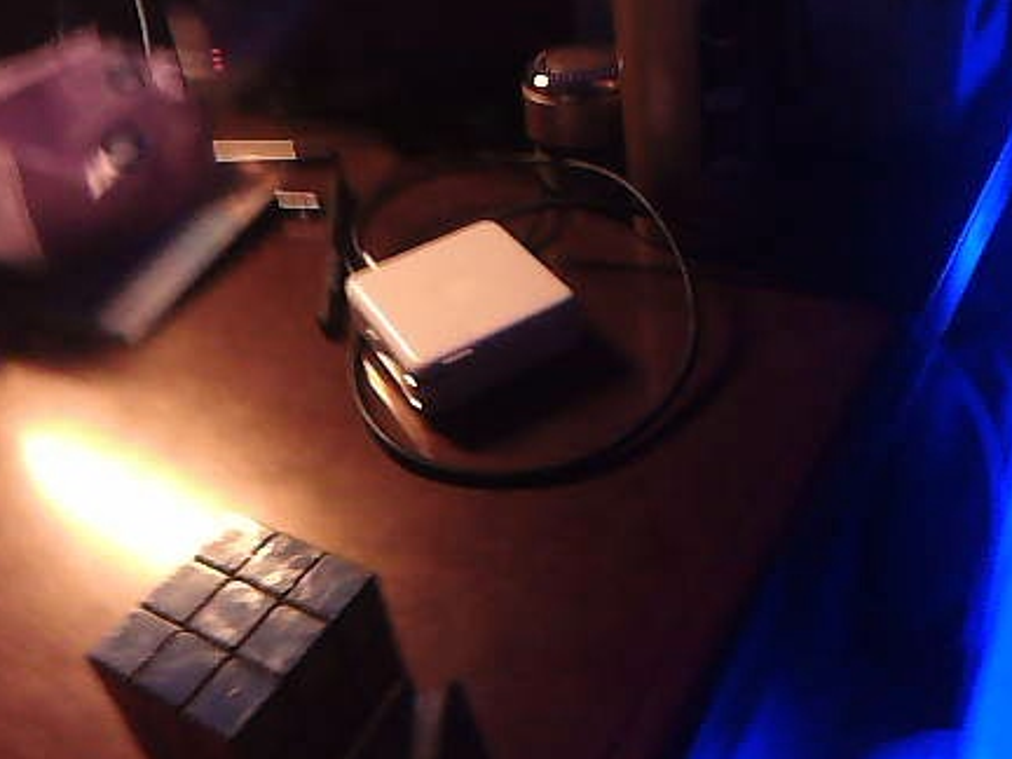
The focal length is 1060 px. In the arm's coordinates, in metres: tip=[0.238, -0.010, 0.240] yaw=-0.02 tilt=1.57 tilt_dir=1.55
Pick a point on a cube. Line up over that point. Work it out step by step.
Cube: at (247, 654)
Going straight down, the gripper lands: below the image
Gap right in the image ≈ -0.087 m
Gap up in the image ≈ 0.126 m
Image right, in the arm's axes = (cos(yaw), sin(yaw)) = (cos(-0.02), sin(-0.02)) = (1.000, -0.020)
Image up, in the arm's axes = (-sin(yaw), cos(yaw)) = (0.020, 1.000)
Move = gap right × image right + gap up × image up = -0.087 × (1.000, -0.020) + 0.126 × (0.020, 1.000) = (-0.084, 0.128) m
Target = tip + move = (0.238, -0.010) + (-0.084, 0.128) = (0.154, 0.118) m
Distance to move = √((-0.084)² + 0.128²) = 0.153 m
Lined up already (within 0.02 m)? 0.153 ≥ 0.02, so no
